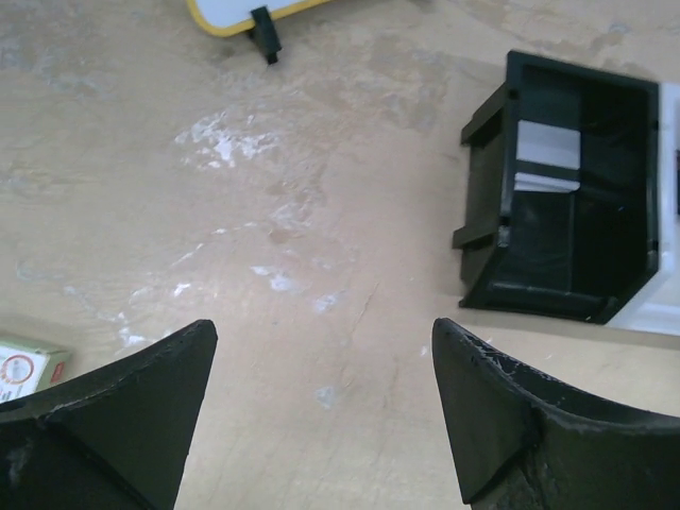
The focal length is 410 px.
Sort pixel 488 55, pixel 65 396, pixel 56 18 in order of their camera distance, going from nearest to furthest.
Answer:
pixel 65 396
pixel 56 18
pixel 488 55

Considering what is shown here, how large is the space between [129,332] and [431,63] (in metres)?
0.33

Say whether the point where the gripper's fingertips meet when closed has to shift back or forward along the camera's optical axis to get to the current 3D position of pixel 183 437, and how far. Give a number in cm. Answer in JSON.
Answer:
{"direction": "back", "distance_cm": 3.3}

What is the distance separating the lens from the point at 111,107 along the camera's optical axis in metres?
0.31

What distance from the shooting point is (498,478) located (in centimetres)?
8.7

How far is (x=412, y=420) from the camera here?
318 millimetres

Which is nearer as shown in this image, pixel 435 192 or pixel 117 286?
pixel 117 286

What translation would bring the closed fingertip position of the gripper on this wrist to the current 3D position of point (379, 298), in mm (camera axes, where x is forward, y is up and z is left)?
(178, -6, -35)

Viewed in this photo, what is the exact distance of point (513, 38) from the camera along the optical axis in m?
0.38

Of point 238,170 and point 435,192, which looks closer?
point 238,170

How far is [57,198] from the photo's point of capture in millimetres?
300

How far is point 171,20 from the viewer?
330 mm

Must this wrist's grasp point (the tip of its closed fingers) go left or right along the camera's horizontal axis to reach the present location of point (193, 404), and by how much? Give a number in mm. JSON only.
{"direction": "left", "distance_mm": 38}

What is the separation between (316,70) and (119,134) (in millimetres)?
163

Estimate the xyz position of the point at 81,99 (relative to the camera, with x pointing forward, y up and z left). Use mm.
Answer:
(311, 121, 201)

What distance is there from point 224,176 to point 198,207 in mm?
31

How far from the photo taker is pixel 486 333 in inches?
13.24

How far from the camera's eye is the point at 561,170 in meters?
0.35

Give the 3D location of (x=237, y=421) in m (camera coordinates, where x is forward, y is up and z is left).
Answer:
(0.299, -0.118, 0.078)

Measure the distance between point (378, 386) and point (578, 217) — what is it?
0.22 m

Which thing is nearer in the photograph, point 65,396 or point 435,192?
point 65,396

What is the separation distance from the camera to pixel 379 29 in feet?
1.17

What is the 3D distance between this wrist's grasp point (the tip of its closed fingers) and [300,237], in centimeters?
18.2

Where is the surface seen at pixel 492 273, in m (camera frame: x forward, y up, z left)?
(0.281, -0.010, -0.100)

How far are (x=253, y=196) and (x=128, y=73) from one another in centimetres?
13.7

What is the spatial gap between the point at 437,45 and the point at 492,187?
16.0cm

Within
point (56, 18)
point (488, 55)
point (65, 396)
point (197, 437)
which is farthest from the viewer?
point (488, 55)
